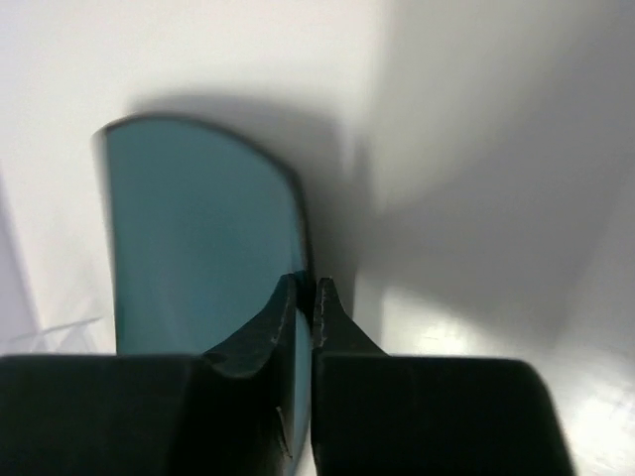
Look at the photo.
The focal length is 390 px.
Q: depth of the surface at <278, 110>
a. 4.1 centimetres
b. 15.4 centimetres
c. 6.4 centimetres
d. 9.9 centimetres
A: b.
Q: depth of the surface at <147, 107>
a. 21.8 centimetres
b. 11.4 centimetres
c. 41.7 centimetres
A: a.
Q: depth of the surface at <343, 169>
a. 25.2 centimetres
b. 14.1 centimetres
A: b.
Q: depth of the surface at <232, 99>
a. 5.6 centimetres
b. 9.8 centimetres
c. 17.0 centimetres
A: c.
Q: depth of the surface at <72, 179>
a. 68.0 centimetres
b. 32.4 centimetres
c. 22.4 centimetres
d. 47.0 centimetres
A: b.
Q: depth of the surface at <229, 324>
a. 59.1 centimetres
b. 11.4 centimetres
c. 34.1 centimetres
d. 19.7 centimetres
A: d.
